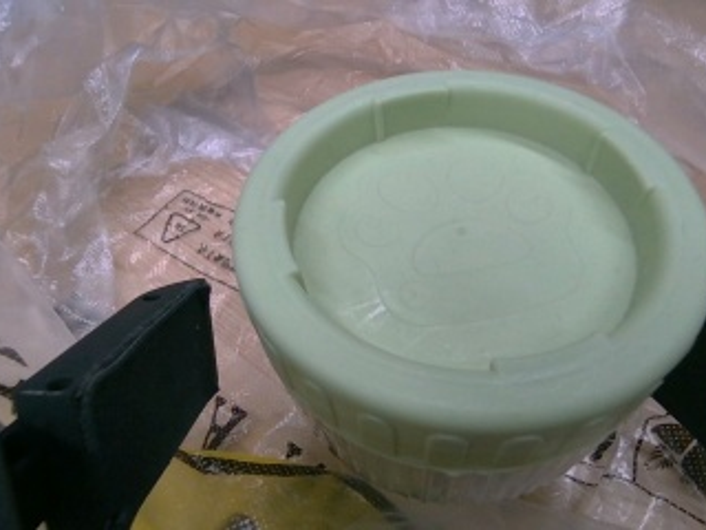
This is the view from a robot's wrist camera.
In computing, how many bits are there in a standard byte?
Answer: Eight bits
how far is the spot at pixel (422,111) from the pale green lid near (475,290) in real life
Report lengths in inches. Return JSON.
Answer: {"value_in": 1.8}
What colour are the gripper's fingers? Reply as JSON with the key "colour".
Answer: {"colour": "black"}
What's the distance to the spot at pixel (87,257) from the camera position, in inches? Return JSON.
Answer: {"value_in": 6.7}
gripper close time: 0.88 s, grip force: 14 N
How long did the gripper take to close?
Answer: 0.88 s
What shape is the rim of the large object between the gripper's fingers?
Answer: Round, like a circle
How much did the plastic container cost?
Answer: The photo doesn't show a price, so I can't tell what it cost.
